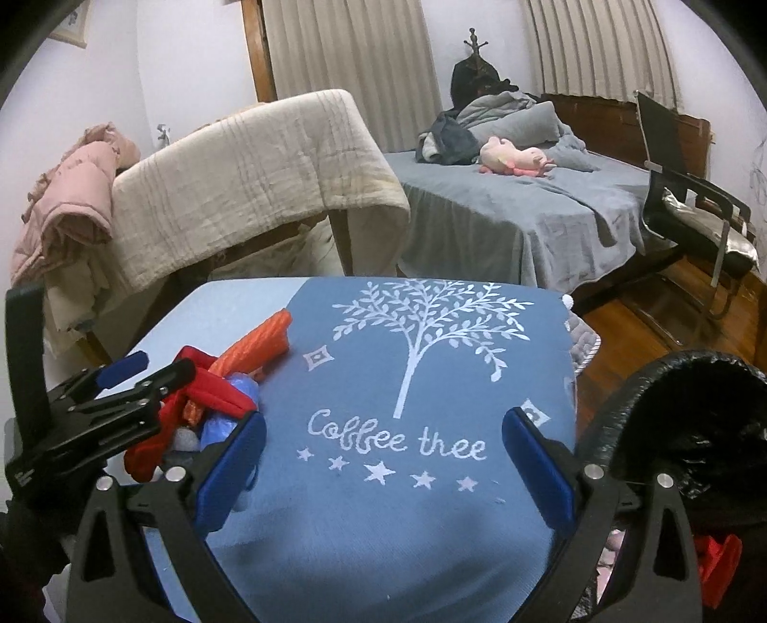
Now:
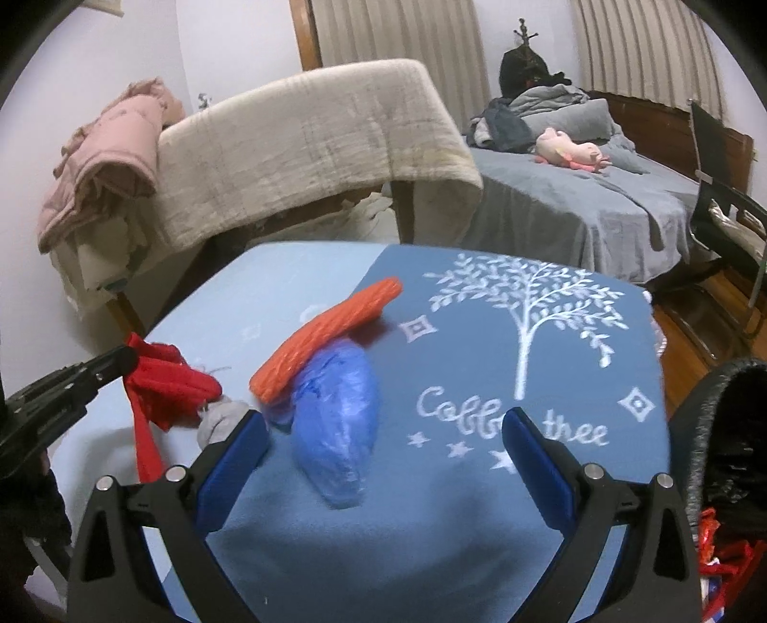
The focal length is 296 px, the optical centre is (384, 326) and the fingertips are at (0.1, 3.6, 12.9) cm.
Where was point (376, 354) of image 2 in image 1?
[278, 383]
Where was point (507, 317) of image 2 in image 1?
[402, 340]
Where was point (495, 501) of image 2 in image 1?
[363, 508]
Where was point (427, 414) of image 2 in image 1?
[315, 433]
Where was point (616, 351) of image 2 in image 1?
[510, 365]
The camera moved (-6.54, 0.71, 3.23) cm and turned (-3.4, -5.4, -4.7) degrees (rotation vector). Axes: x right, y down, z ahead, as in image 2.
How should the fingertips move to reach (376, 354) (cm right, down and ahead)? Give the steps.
Same point in image 1: (278, 383)
Lens distortion: too large to triangulate
Estimated depth ~ 23.1 cm
Right of the camera = (x - centre x) * depth / focal length = (376 - 384) * 23.1 / 296 = -0.6 cm
Down from the camera = (y - centre y) * depth / focal length = (354 - 326) * 23.1 / 296 = 2.2 cm
Offset = (right, down, depth) - fingertips = (-0.6, 2.2, 23.1) - (0.1, 3.6, 12.9) = (-0.7, -1.4, 10.2) cm
Between the fingers? no
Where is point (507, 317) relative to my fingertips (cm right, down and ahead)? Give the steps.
Same point in image 1: (402, 340)
Lens distortion: too large to triangulate
Estimated depth ~ 23.8 cm
Right of the camera ~ 10.6 cm
Down from the camera ~ -0.8 cm
Offset = (right, down, depth) - fingertips = (10.6, -0.8, 23.8) - (0.1, 3.6, 12.9) = (10.5, -4.4, 10.9) cm
Between the fingers? no
